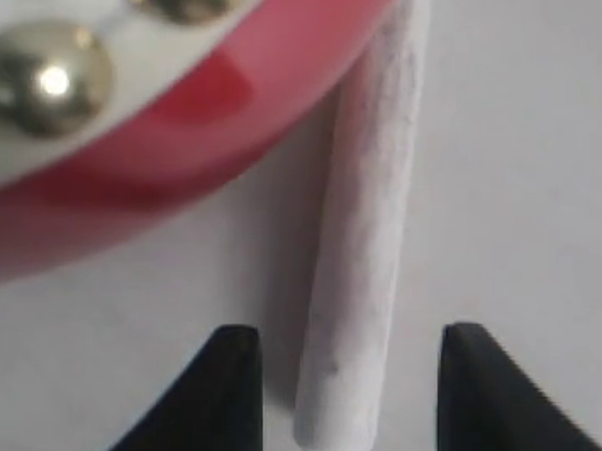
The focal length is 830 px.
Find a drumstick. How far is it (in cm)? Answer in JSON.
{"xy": [343, 358], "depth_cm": 15.4}
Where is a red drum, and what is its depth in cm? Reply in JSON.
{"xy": [105, 68], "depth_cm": 5.8}
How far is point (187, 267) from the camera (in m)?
0.152
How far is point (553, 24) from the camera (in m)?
0.156
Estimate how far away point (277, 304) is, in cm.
15.4
